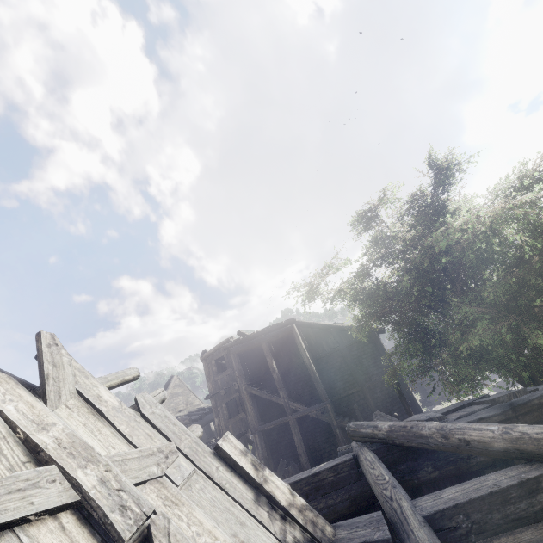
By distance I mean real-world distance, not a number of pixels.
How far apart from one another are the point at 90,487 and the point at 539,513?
492 cm

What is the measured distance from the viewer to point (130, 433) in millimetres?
3264

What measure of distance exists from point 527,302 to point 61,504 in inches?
361

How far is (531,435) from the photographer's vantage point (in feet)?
12.1

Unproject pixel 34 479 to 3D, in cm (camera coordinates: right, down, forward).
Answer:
(-196, 173, 227)

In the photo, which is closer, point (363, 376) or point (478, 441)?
point (478, 441)

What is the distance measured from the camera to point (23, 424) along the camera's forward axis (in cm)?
265

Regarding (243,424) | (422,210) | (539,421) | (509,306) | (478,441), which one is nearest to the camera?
(478,441)

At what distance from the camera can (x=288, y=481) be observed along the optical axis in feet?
19.2

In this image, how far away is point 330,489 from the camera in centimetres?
557

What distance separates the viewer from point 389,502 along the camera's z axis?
151 inches

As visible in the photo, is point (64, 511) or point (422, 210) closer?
point (64, 511)

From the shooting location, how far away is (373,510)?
5.39 meters

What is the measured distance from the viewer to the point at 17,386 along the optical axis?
3060 mm

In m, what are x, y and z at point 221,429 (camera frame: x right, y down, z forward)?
(-3.11, 9.99, 17.21)

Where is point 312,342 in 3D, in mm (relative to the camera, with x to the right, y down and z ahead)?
(3065, 5356, 20327)

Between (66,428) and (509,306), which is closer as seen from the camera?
(66,428)

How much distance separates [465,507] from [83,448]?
4418 mm

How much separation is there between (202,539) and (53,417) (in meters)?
1.95

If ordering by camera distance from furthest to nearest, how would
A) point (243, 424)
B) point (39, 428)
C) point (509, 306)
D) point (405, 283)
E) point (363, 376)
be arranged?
point (363, 376) > point (243, 424) > point (405, 283) > point (509, 306) > point (39, 428)

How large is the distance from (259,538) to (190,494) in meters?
0.87

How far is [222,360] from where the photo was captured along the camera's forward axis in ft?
72.5

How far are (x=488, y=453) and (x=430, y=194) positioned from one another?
1022 cm
